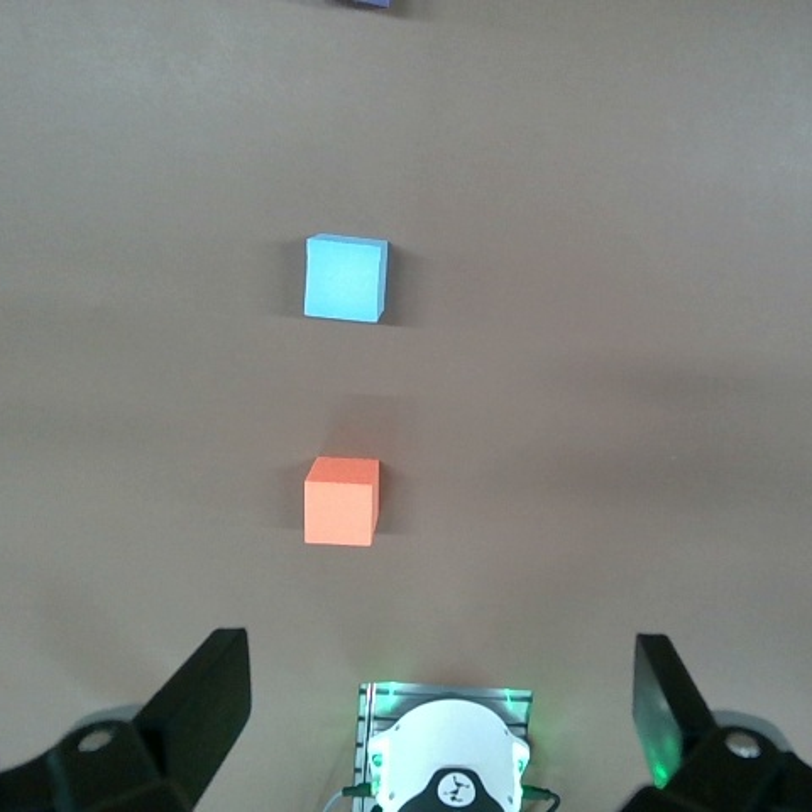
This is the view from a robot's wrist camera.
What horizontal-and-vertical displacement aligns the gripper with the blue block seen at (345,266) in centimetres? Answer in JSON. Count right and up as positive. -> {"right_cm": -10.1, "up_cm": 13.0}
Give the horizontal offset in the image from the fingertips to the orange block seen at (342,486). Use centimetres. Answer in JSON. Use signs: + is right. -> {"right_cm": -11.8}
Looking at this photo, what's the depth of the blue block seen at (345,266) in centimetres? Answer in JSON. -> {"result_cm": 52.0}
Along the approach direction, how far is the orange block seen at (342,486) past the fingertips in centimetres? Answer in JSON. -> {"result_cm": 41.7}
